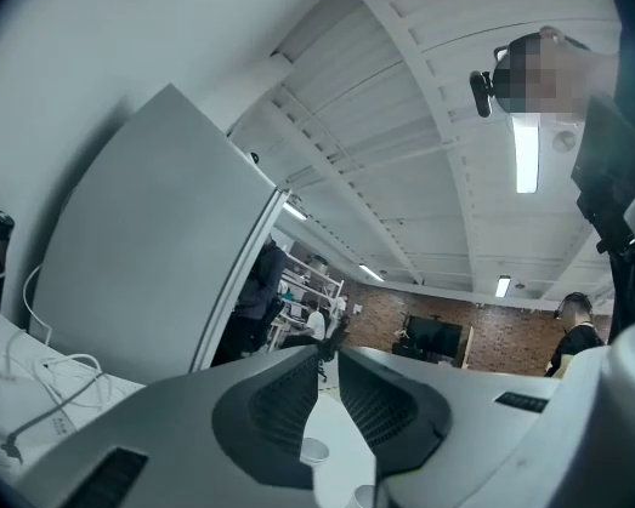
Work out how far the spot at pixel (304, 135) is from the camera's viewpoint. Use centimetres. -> Depth: 204.8 centimetres.
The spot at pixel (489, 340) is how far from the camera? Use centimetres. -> Close to 292.5 centimetres.
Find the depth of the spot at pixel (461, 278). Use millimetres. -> The camera is 3563 millimetres from the spot at pixel (461, 278).
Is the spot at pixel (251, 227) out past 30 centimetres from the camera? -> Yes.
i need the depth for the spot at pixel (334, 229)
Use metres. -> 4.198 metres or so.
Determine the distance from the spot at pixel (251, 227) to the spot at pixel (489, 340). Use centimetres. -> Around 512.7 centimetres, point to point.
